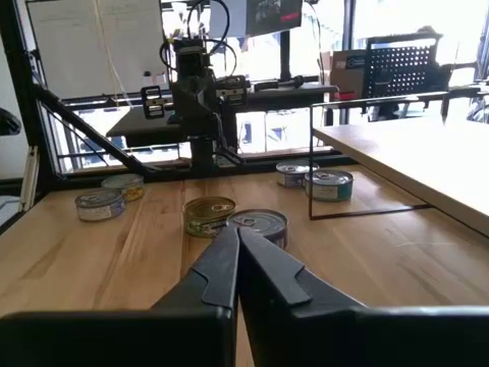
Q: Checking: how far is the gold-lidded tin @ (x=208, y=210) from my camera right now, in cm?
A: approximately 51.8 centimetres
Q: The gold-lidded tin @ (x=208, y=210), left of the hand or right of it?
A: left
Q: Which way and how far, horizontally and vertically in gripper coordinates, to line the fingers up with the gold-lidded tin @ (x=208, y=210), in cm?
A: left 1.4 centimetres and down 16.4 centimetres
